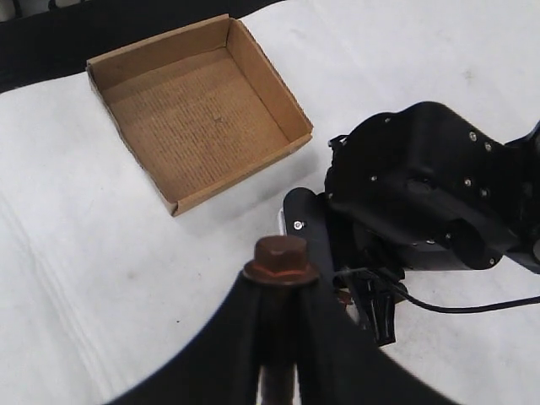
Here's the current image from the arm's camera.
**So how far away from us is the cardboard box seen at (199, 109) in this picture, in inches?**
around 16.7 in

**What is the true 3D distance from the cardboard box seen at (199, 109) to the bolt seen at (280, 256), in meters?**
around 0.342 m

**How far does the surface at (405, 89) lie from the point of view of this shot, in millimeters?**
around 525 mm

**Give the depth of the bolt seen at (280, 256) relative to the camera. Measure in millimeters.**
around 104 mm

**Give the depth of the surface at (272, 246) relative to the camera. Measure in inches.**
around 4.2 in

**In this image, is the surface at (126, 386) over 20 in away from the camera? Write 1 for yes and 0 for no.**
0

